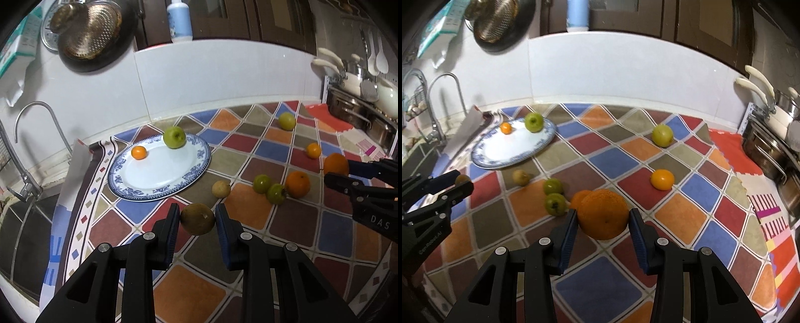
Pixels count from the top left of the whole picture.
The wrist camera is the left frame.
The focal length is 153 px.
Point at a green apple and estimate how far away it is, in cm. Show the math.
Location: (174, 137)
Opposite edges: (171, 126), (177, 148)
Size in pixels = √((177 - 171)² + (148 - 126)²) = 23 px
Physical size ≈ 5.1 cm
Depth = focal length × physical size / size in pixels = 153 × 5.1 / 23 = 33.9 cm
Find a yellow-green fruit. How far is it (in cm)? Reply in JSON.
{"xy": [287, 121], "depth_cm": 33.5}
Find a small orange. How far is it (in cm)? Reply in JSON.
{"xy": [138, 152], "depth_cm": 31.6}
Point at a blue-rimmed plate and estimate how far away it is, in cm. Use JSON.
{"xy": [198, 163], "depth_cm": 27.4}
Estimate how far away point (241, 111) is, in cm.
41.0
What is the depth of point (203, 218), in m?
0.106
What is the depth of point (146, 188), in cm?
25.3
